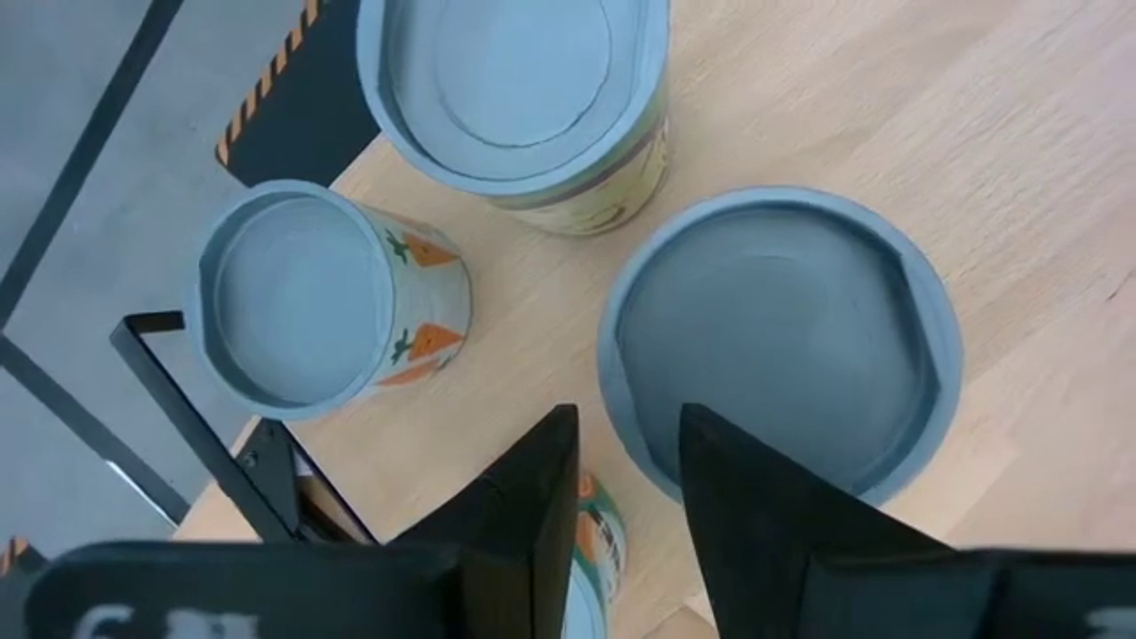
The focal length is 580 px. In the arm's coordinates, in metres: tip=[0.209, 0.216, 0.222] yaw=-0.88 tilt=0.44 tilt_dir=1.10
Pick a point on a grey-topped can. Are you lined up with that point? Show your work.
Grey-topped can: at (515, 87)
Spot straight below the gripper: (630, 420)
Offset right in the image ≈ -0.024 m
Offset up in the image ≈ 0.070 m
Image right, in the arm's axes = (cos(yaw), sin(yaw)) = (cos(-0.88), sin(-0.88)) = (0.637, -0.771)
Image up, in the arm's axes = (-sin(yaw), cos(yaw)) = (0.771, 0.637)
Move = offset right × image right + offset up × image up = -0.024 × (0.637, -0.771) + 0.070 × (0.771, 0.637) = (0.039, 0.063) m
New position = tip + move = (0.209, 0.216) + (0.039, 0.063) = (0.248, 0.279) m
Distance to move = √(0.039² + 0.063²) = 0.074 m
Lined up (within 0.02 m)? 0.074 ≥ 0.02, so no
